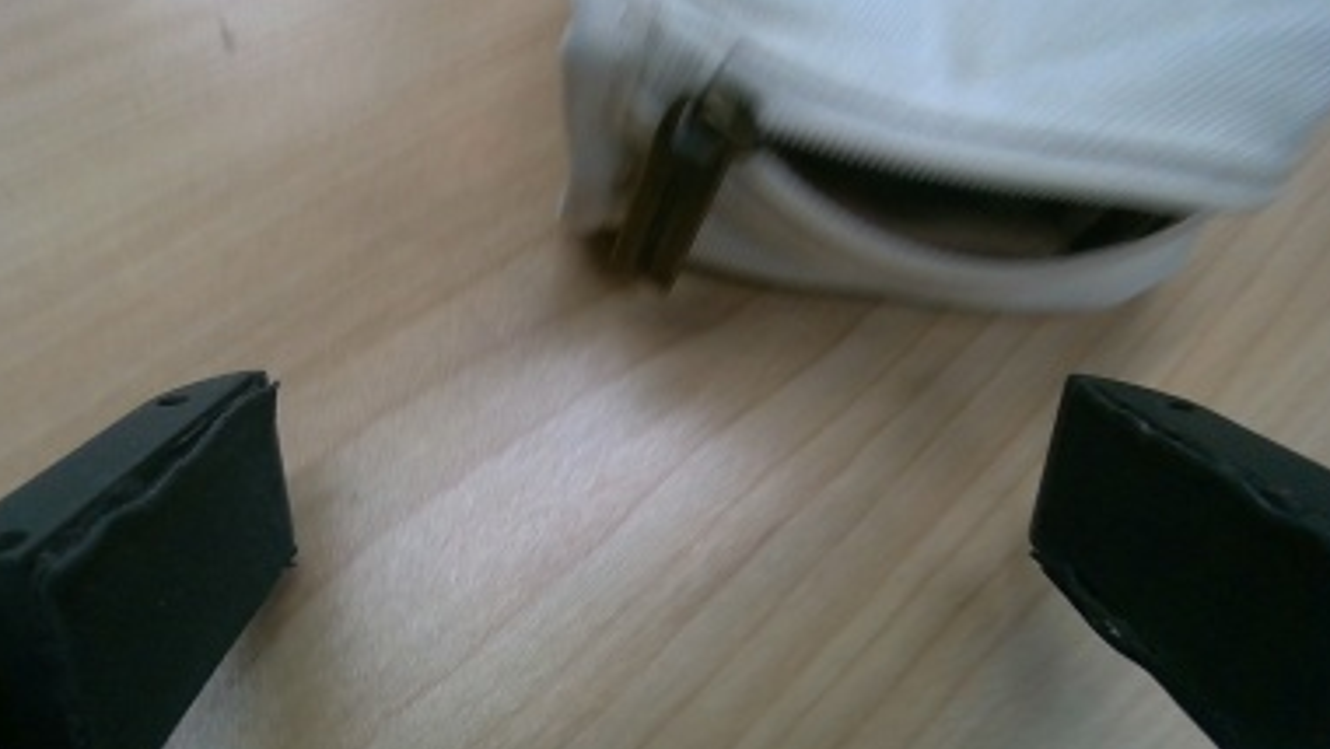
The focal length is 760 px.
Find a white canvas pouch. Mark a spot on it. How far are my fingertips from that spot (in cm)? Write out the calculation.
Where the fingertips would meet: pixel (680, 423), depth: about 11.2 cm
White canvas pouch: pixel (964, 148), depth: about 8.4 cm
Ahead = object depth - fingertip depth = 8.4 - 11.2 = -2.8 cm
Right of the fingertips: about 2.9 cm
Down from the fingertips: about -3.1 cm
Total distance = sqrt(ahead^2 + right^2 + down^2) = sqrt((-2.8)^2 + 2.9^2 + (-3.1)^2) = 5.1 cm
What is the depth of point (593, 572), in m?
0.101
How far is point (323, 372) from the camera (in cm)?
11.0
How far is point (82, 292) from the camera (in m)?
0.112
